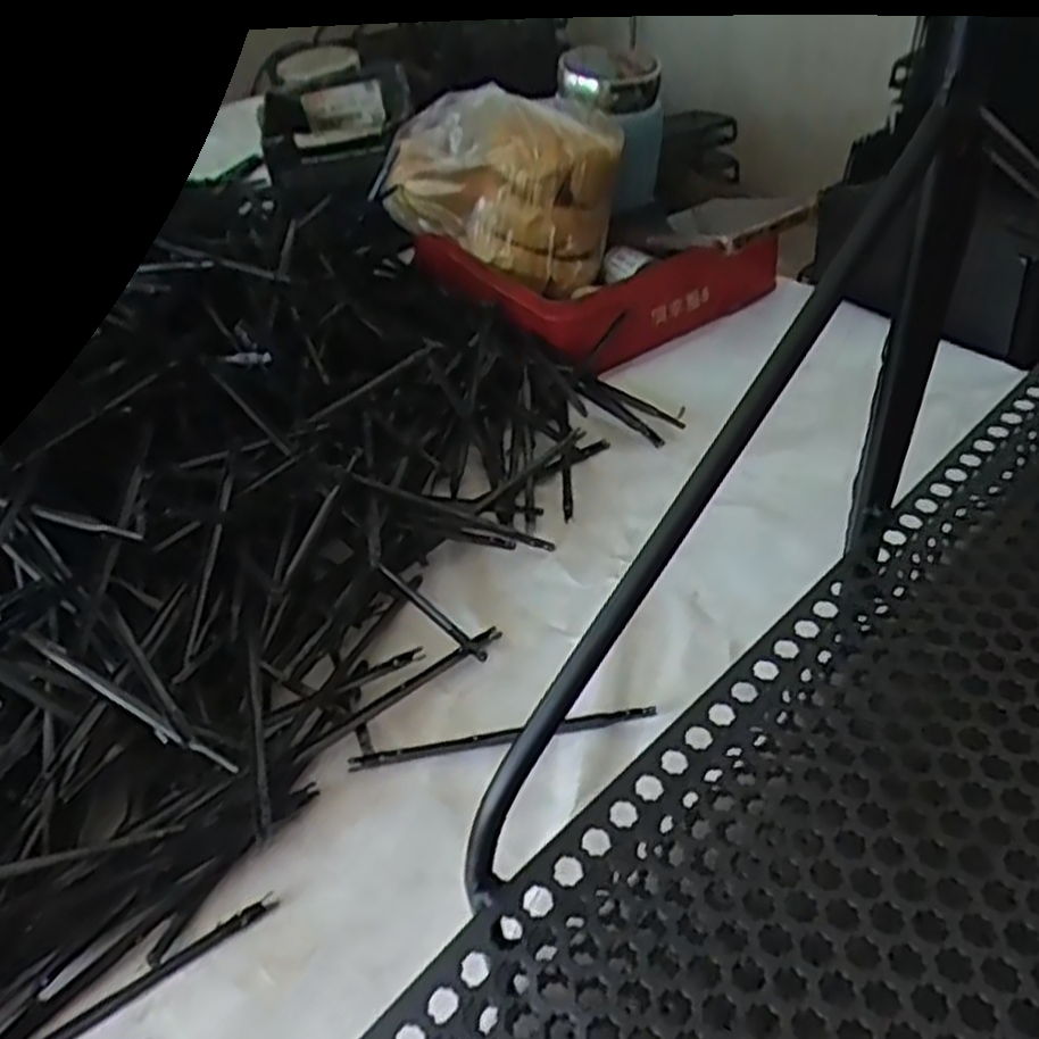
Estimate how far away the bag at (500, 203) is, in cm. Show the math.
Opposite edges: (393, 139), (609, 225)
Physical span ≈ 16.7 cm
Span in the image = sqrt((609 - 393)^2 + (225 - 139)^2) = 232 px
Focal length ≈ 880 px
Depth = focal length * physical span / span in the image = 880 * 16.7 / 232 = 63.3 cm
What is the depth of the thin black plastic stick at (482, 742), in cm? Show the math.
Opposite edges: (347, 765), (656, 710)
Physical span ≈ 13.3 cm
Span in the image = sqrt((656 - 347)^2 + (765 - 710)^2) = 314 px
Depth = focal length * physical span / span in the image = 880 * 13.3 / 314 = 37.3 cm
